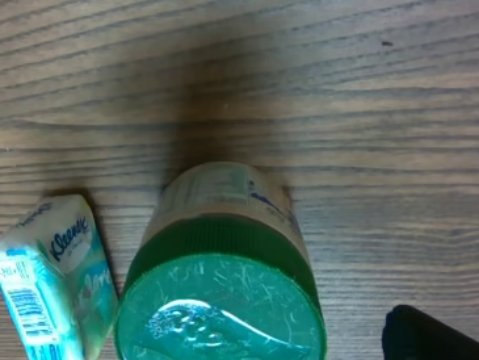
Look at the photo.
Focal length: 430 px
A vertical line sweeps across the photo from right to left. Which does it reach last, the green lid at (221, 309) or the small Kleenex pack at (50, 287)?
the small Kleenex pack
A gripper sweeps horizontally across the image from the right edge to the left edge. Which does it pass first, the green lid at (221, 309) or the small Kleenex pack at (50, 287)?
the green lid
